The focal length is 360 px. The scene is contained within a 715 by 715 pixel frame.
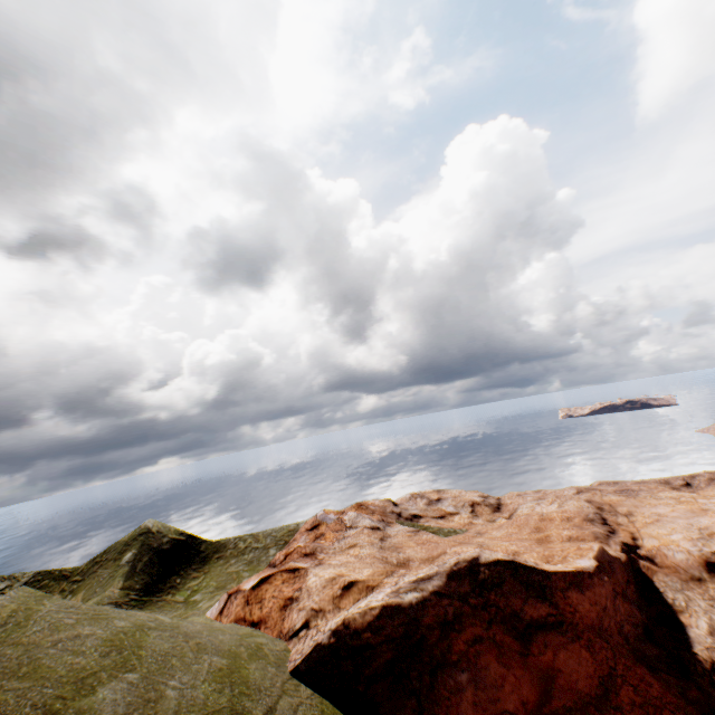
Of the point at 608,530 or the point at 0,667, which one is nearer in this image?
the point at 0,667

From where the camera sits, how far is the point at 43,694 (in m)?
8.77

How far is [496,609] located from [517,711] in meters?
3.30

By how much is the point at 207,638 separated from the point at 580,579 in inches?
684

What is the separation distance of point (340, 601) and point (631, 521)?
33113 millimetres

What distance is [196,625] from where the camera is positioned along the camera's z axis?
1490 centimetres

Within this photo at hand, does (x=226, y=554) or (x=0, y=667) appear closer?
(x=0, y=667)

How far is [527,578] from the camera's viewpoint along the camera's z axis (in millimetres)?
17172

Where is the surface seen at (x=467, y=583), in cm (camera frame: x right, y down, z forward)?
(508, 1045, 1652)

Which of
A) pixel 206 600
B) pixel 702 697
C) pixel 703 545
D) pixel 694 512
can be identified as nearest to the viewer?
pixel 702 697

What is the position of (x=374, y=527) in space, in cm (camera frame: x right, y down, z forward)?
(128, 1261, 2647)

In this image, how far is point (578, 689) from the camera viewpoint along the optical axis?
15391 millimetres

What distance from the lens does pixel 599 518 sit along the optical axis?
32.6m

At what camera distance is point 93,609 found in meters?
12.5

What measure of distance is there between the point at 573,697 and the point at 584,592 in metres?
4.25

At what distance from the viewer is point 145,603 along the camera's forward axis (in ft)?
78.8

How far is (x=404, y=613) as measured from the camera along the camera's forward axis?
15008 millimetres

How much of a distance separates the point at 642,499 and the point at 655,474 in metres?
50.1

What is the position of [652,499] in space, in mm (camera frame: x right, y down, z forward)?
(31797, 15327, 38469)

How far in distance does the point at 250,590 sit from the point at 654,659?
68.3ft

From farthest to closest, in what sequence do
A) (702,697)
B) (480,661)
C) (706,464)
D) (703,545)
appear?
(706,464), (703,545), (702,697), (480,661)

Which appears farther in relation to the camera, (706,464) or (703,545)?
(706,464)

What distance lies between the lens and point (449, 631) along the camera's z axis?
15141mm
